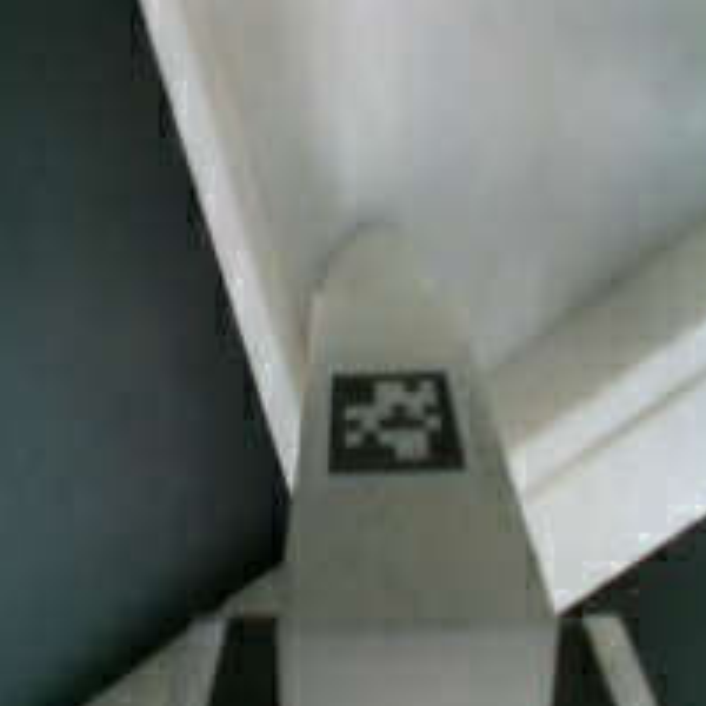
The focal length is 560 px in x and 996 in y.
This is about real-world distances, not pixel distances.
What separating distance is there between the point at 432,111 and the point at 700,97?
65 millimetres

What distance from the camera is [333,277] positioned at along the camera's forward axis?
0.135 metres

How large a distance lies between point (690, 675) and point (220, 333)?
156 millimetres

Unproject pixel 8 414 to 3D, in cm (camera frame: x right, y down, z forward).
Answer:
(-9.2, 0.9, 15.1)

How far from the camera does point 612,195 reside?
0.139 metres

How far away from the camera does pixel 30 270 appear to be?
0.469 feet

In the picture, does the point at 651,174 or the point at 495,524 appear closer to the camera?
the point at 495,524

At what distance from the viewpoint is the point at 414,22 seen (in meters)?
0.130

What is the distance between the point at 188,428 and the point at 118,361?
0.067 ft

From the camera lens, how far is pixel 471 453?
7.6cm

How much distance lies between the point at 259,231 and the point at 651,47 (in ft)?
0.313

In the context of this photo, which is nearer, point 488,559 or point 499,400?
point 488,559

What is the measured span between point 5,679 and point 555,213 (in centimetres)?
17.4

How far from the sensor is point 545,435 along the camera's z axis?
0.124m

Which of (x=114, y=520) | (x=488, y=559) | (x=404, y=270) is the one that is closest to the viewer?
(x=488, y=559)

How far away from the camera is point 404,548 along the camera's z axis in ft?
0.218

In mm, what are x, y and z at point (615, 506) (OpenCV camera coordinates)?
(61, 20, 128)

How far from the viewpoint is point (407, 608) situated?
61 mm

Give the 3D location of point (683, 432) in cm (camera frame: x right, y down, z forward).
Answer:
(7.4, 1.0, 12.4)

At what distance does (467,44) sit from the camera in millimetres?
131

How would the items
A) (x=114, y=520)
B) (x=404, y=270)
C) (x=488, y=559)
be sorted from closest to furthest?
(x=488, y=559), (x=404, y=270), (x=114, y=520)

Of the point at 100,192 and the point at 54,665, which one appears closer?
the point at 100,192

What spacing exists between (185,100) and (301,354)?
0.153ft
